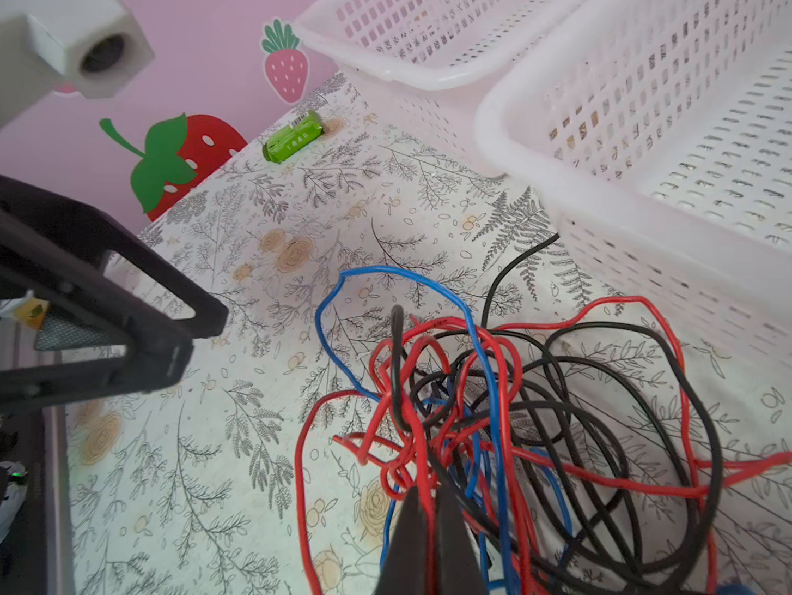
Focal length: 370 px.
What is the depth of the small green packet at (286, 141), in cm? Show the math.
Real size ~ 7.7 cm
Edge pixels: (264, 157), (320, 118)
Apparent size = sqrt((320 - 264)**2 + (157 - 118)**2) = 68 px
Distance from the camera = focal length * real size / apparent size = 370 * 7.7 / 68 = 41.9 cm
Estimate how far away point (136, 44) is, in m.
0.147
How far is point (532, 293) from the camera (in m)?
0.233
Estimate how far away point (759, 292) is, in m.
0.092
